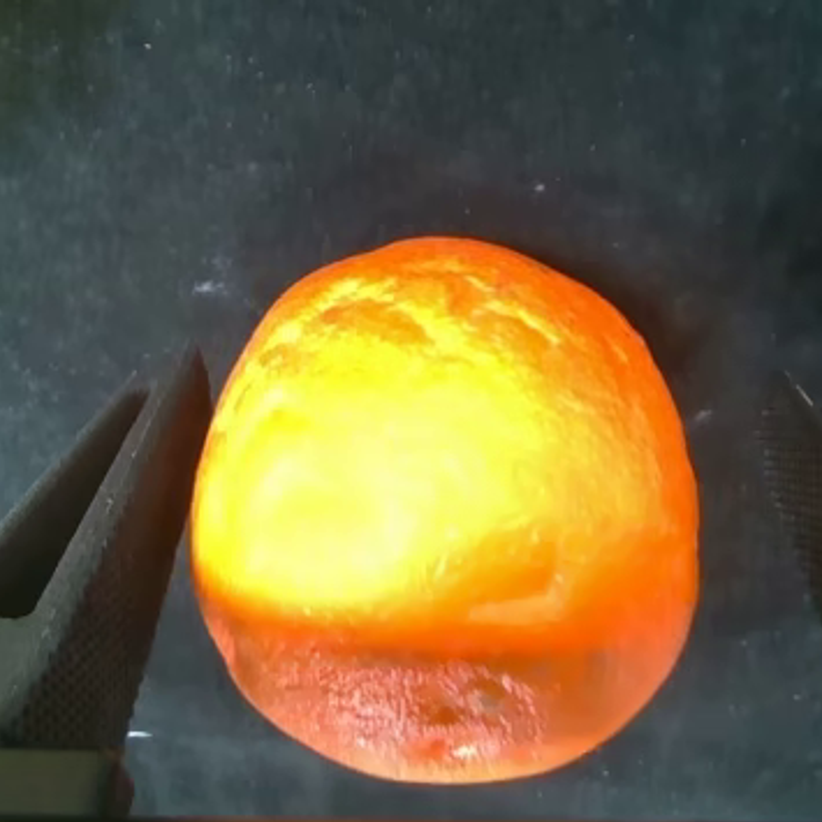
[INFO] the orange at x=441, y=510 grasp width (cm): 6.2
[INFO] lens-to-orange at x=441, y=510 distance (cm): 7.8
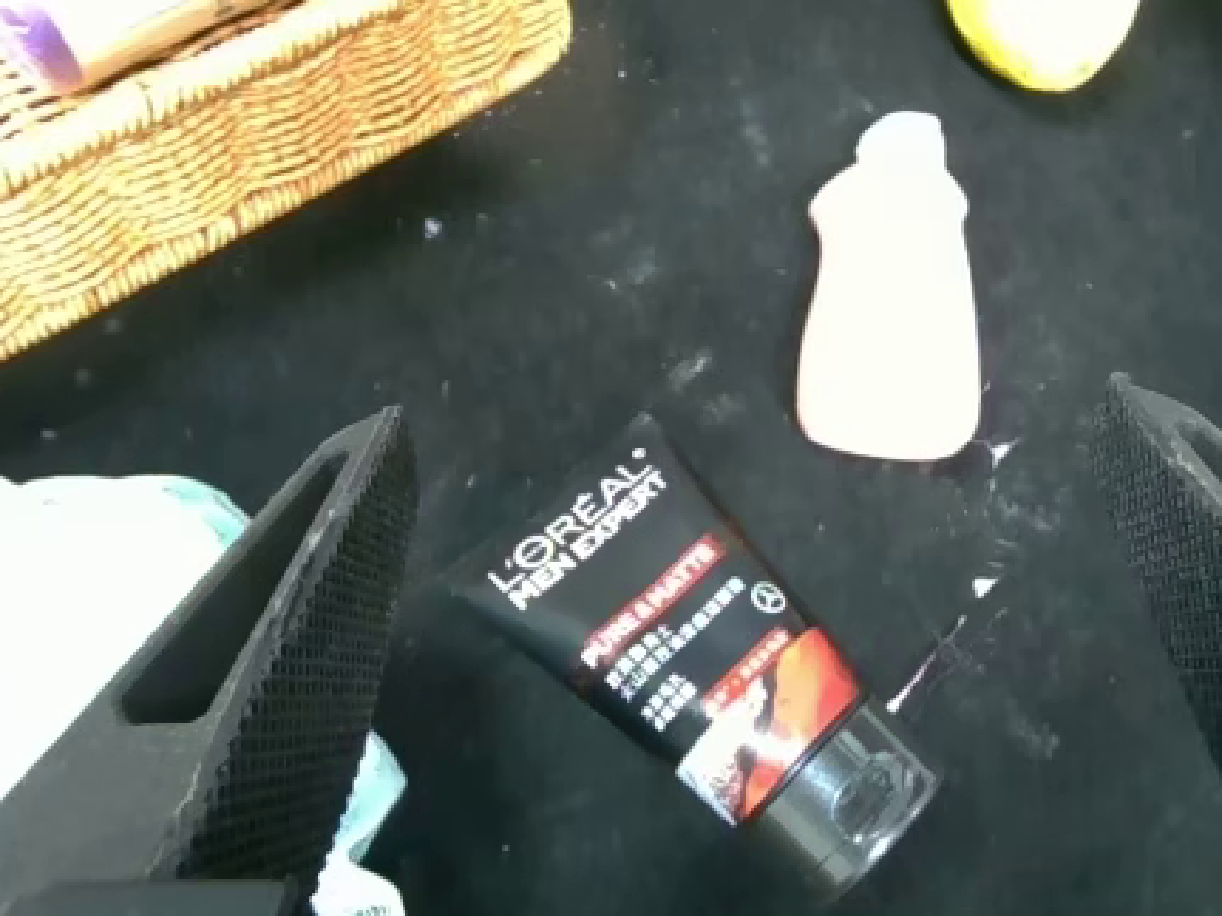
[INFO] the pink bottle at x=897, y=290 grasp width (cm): 5.0
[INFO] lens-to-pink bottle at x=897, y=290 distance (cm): 27.5
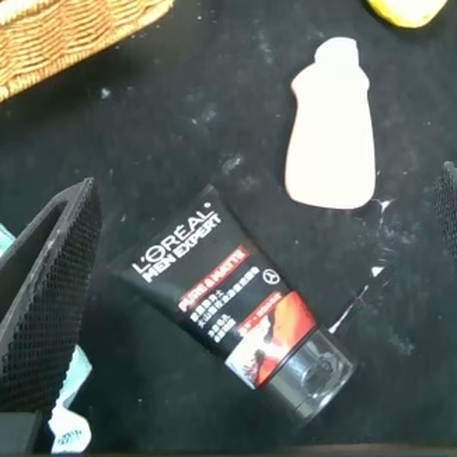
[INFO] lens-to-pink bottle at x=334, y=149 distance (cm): 27.0
